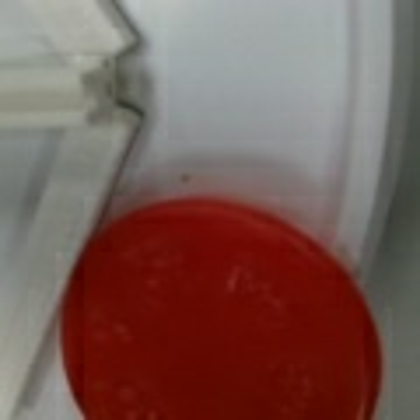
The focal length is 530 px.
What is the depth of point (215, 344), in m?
0.103
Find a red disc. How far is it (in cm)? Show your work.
Position in the image: (183, 309)
Edges: (64, 309), (365, 309)
Apparent size = 365 - 64 = 301 px
True size ~ 6.1 cm
Distance from the camera = focal length * true size / apparent size = 530 * 6.1 / 301 = 10.7 cm
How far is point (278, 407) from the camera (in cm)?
10.2
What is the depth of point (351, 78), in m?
0.086
